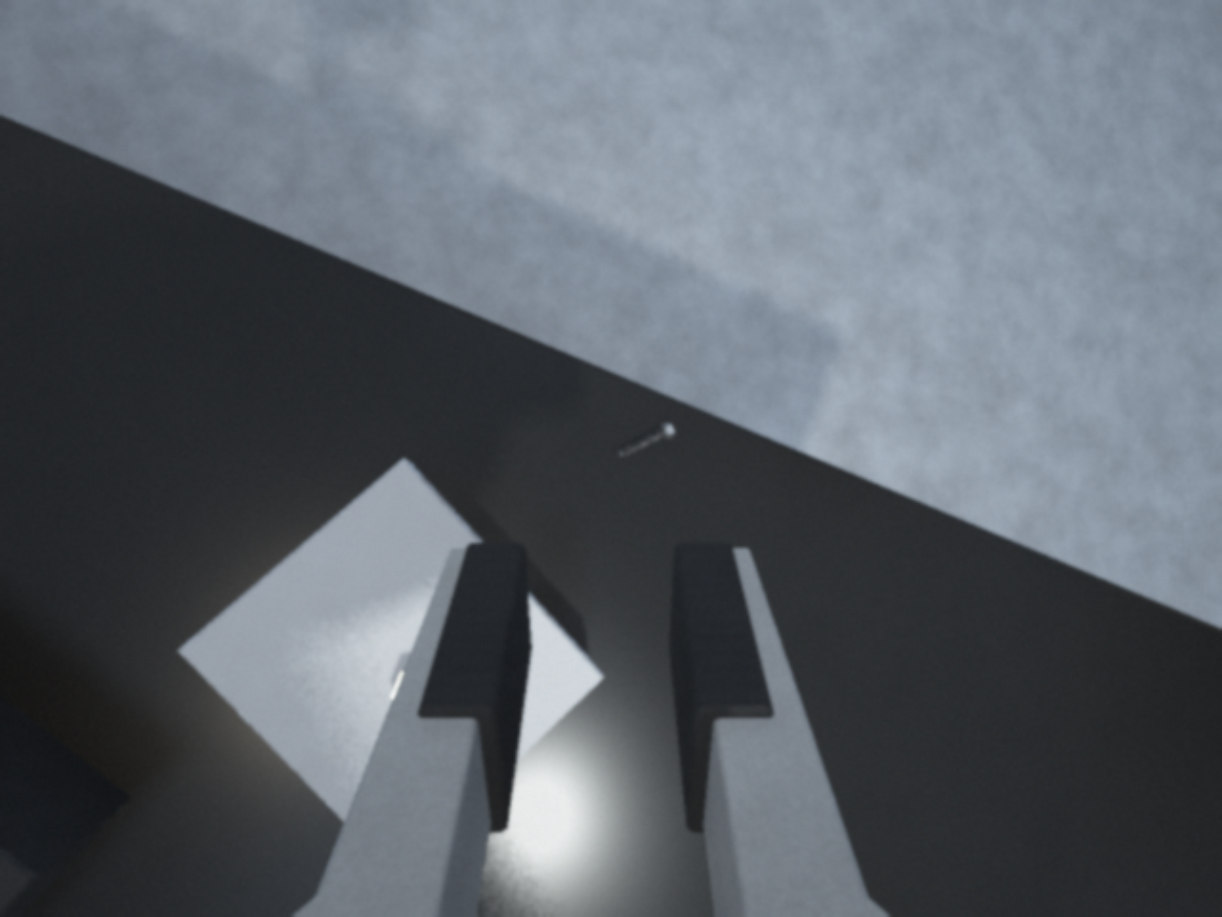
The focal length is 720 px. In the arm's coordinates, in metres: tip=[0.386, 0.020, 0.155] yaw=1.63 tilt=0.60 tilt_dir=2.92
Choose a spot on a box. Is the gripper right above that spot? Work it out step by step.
Box: pixel (358, 637)
Spot straight below the gripper: (537, 553)
Offset right in the picture ≈ -0.050 m
Offset up in the picture ≈ -0.020 m
Picture right, in the arm's axes = (cos(yaw), sin(yaw)) = (cos(1.63), sin(1.63)) = (-0.059, 0.998)
Picture up, in the arm's axes = (-sin(yaw), cos(yaw)) = (-0.998, -0.059)
Move = offset right × picture right + offset up × picture up = -0.050 × (-0.059, 0.998) + (-0.020) × (-0.998, -0.059) = (0.023, -0.049) m
Goal = tip + move = (0.386, 0.020) + (0.023, -0.049) = (0.409, -0.029) m
Length of the move = √(0.023² + (-0.049)²) = 0.054 m
Lined up (within 0.02 m)? 0.054 ≥ 0.02, so no
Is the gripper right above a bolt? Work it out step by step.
Bolt: pixel (648, 440)
Spot straight below the gripper: (537, 553)
Offset right in the picture ≈ 0.036 m
Offset up in the picture ≈ 0.037 m
Picture right, in the arm's axes = (cos(yaw), sin(yaw)) = (cos(1.63), sin(1.63)) = (-0.059, 0.998)
Picture up, in the arm's axes = (-sin(yaw), cos(yaw)) = (-0.998, -0.059)
Move = offset right × picture right + offset up × picture up = 0.036 × (-0.059, 0.998) + 0.037 × (-0.998, -0.059) = (-0.039, 0.034) m
Goal = tip + move = (0.386, 0.020) + (-0.039, 0.034) = (0.347, 0.054) m
Length of the move = √((-0.039)² + 0.034²) = 0.052 m
Lined up (within 0.02 m)? 0.052 ≥ 0.02, so no
